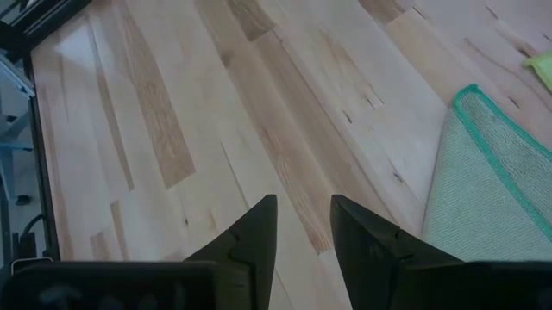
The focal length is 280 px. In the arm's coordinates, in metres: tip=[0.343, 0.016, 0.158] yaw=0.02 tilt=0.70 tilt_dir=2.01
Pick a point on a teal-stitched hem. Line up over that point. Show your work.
Teal-stitched hem: pixel (539, 220)
Spot straight below the gripper: (347, 223)
Offset right in the picture ≈ 0.147 m
Offset up in the picture ≈ 0.000 m
Picture right, in the arm's axes = (cos(yaw), sin(yaw)) = (cos(0.02), sin(0.02)) = (1.000, 0.020)
Picture up, in the arm's axes = (-sin(yaw), cos(yaw)) = (-0.020, 1.000)
Move = offset right × picture right + offset up × picture up = 0.147 × (1.000, 0.020) + 0.000 × (-0.020, 1.000) = (0.147, 0.003) m
Goal = tip + move = (0.343, 0.016) + (0.147, 0.003) = (0.490, 0.019) m
Distance to move = √(0.147² + 0.003²) = 0.147 m
Lined up before the move (within 0.02 m)? 0.147 ≥ 0.02, so no
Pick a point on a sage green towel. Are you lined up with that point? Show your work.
Sage green towel: pixel (487, 222)
Spot straight below the gripper: (347, 223)
Offset right in the picture ≈ 0.113 m
Offset up in the picture ≈ -0.001 m
Picture right, in the arm's axes = (cos(yaw), sin(yaw)) = (cos(0.02), sin(0.02)) = (1.000, 0.020)
Picture up, in the arm's axes = (-sin(yaw), cos(yaw)) = (-0.020, 1.000)
Move = offset right × picture right + offset up × picture up = 0.113 × (1.000, 0.020) + (-0.001) × (-0.020, 1.000) = (0.113, 0.001) m
Goal = tip + move = (0.343, 0.016) + (0.113, 0.001) = (0.456, 0.017) m
Distance to move = √(0.113² + 0.001²) = 0.113 m
Lined up (within 0.02 m)? 0.113 ≥ 0.02, so no
